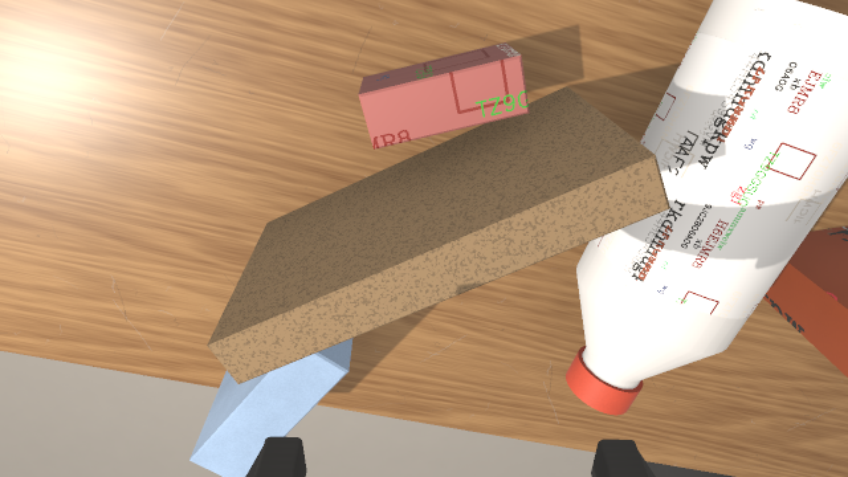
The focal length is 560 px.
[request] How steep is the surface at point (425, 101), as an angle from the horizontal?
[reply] 0 deg
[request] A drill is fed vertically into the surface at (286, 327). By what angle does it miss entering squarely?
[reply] 0 deg
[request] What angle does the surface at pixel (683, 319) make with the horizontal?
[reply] 13 deg
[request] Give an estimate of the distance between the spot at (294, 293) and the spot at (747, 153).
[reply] 14.6 cm
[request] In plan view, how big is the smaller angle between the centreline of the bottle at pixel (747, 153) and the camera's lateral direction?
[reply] 72 deg
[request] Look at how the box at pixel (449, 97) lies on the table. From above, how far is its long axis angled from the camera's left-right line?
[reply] 13 deg
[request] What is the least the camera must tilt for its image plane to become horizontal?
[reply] 27 deg
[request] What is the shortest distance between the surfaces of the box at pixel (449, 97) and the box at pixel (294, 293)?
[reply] 0.6 cm
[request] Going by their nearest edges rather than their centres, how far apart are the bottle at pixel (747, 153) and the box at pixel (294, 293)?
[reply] 1.5 cm
